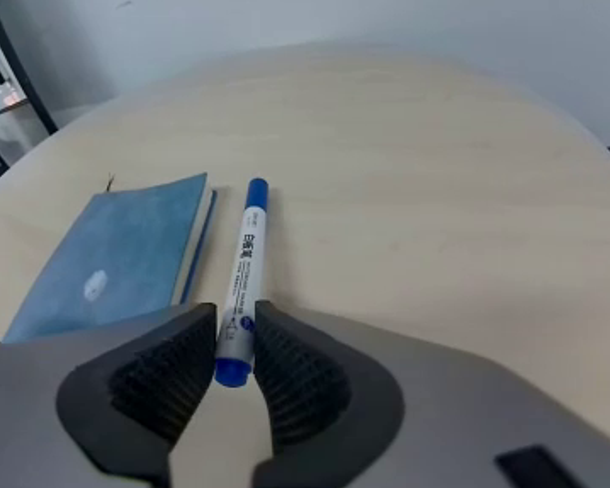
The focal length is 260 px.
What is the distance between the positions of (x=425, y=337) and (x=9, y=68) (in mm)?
1187

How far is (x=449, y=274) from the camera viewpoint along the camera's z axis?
0.160 m

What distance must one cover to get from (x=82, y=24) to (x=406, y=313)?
1220 millimetres

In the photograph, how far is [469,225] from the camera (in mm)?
178

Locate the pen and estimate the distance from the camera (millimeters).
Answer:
[242,266], 134 millimeters

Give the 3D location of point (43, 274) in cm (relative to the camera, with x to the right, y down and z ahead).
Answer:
(-22.5, 4.4, 15.9)

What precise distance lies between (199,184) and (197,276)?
0.085 meters

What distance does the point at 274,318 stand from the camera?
0.102m

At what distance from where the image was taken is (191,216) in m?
0.184

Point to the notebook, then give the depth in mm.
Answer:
(111, 266), 163 mm

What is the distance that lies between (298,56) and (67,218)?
513mm

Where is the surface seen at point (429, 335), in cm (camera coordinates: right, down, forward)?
(6.7, 5.0, 14.1)

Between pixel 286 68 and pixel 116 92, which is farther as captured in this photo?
pixel 116 92

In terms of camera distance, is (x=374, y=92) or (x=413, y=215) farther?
(x=374, y=92)

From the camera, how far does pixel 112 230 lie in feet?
0.608

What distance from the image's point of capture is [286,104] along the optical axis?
30.8cm

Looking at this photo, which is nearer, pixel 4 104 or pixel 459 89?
pixel 459 89

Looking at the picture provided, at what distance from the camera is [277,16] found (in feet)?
1.560

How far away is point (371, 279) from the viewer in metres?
0.163
